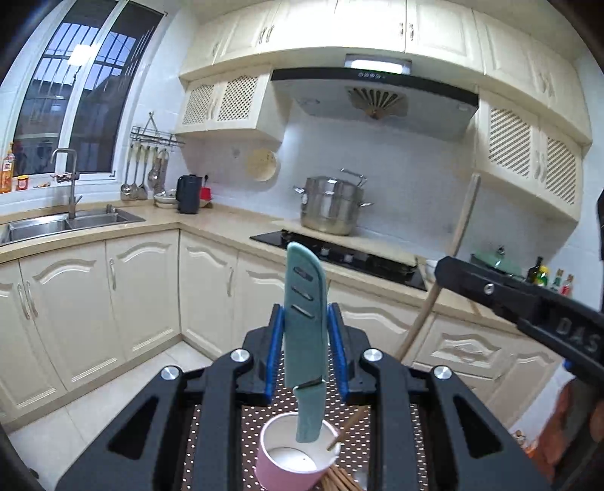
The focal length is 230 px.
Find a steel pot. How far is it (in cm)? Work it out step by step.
Pixel: (330, 207)
Edge pixels: (300, 213), (362, 197)
Apparent size = √((362 − 300)² + (213 − 197)²) = 64 px
Actual size ≈ 28.6 cm
Depth = focal length × actual size ÷ apparent size = 230 × 28.6 ÷ 64 = 102.8 cm
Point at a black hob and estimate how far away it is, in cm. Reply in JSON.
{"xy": [365, 263], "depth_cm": 94.9}
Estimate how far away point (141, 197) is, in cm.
125.2
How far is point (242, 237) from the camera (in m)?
1.004
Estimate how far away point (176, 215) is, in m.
1.169
